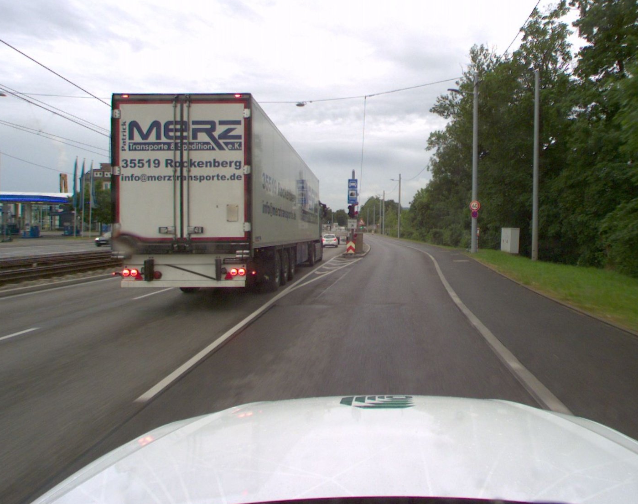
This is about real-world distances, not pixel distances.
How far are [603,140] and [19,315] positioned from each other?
24.6 metres

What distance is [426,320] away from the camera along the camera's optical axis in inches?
294

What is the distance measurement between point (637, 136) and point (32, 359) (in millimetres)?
12031

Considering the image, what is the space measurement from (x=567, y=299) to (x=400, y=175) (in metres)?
68.0

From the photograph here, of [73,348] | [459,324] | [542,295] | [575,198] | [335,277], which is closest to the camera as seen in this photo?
[73,348]

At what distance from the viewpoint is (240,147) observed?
7.69m

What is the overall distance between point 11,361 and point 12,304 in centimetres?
549

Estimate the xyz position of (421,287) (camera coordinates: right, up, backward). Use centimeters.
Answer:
(282, -93, -1172)

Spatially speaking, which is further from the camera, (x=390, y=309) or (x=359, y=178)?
(x=359, y=178)

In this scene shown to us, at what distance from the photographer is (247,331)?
277 inches

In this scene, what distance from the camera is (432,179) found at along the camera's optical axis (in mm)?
55216

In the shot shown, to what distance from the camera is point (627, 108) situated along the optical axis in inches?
350

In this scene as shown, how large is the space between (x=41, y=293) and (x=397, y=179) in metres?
66.7

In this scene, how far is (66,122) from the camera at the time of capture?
7.85 m

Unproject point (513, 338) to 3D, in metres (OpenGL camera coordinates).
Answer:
(2.65, -1.15, -5.78)

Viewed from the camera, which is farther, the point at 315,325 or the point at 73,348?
the point at 315,325

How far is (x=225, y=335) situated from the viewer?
268 inches

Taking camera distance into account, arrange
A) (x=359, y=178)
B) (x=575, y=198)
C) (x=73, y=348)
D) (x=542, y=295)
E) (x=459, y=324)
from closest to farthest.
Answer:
(x=73, y=348) → (x=459, y=324) → (x=542, y=295) → (x=575, y=198) → (x=359, y=178)

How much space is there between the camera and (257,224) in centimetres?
885

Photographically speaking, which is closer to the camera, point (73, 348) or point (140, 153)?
point (73, 348)

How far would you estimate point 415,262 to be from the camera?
20.9 m

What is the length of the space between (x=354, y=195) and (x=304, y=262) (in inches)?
386

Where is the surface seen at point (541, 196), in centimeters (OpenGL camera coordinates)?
(1237, 299, -2305)
